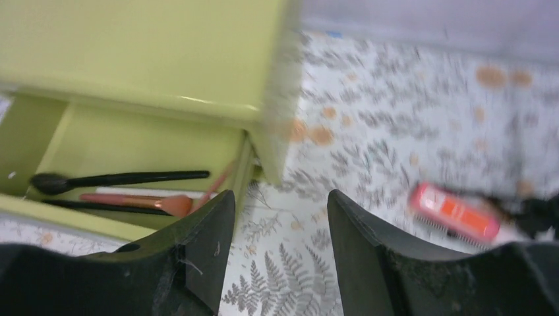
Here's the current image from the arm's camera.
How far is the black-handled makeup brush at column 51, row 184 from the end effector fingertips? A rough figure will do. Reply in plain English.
The Euclidean distance from the gripper fingertips to the black-handled makeup brush at column 51, row 184 is 27 cm.

